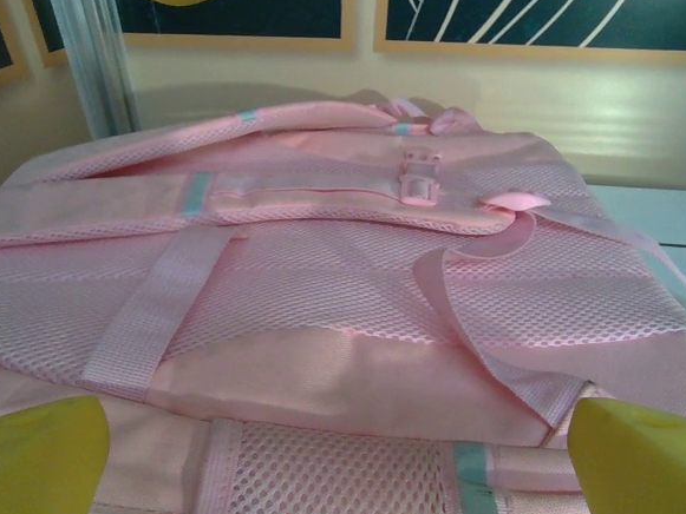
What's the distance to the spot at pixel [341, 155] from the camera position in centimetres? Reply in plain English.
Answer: Roughly 37.0 centimetres.
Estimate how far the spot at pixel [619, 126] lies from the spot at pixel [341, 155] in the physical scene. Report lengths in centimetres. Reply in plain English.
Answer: My estimate is 28.0 centimetres.
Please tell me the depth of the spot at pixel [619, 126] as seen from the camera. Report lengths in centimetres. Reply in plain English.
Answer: Around 44.8 centimetres.
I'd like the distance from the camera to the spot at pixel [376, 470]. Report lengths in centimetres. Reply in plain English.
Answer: I'd estimate 14.6 centimetres.
